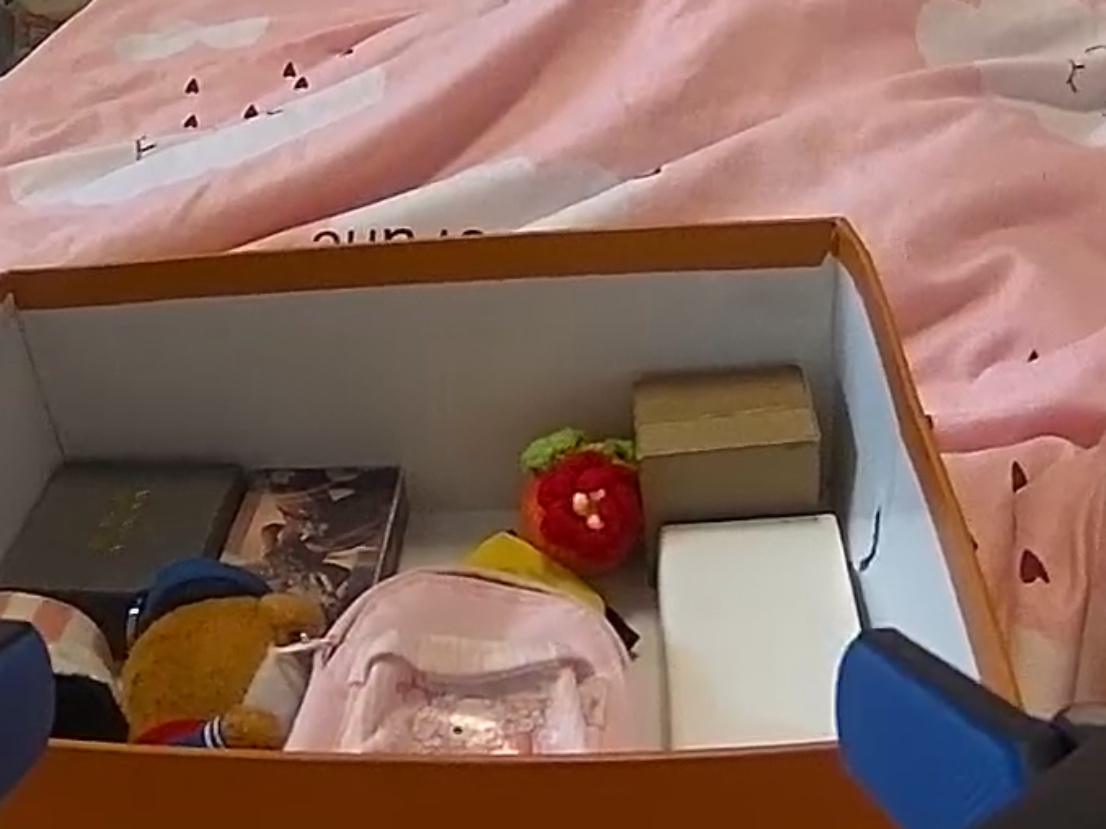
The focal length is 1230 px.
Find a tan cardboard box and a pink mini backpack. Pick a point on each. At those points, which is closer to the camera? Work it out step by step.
Tan cardboard box: at (728, 441), depth ≈ 38.0 cm
Pink mini backpack: at (464, 682), depth ≈ 30.7 cm
Compare the depths: 30.7 < 38.0
Answer: pink mini backpack
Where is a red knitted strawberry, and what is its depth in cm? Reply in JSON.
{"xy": [581, 498], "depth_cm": 38.8}
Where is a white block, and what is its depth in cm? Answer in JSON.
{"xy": [757, 625], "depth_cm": 35.0}
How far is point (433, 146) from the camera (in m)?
0.624
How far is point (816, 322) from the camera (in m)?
0.398
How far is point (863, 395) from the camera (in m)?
0.351
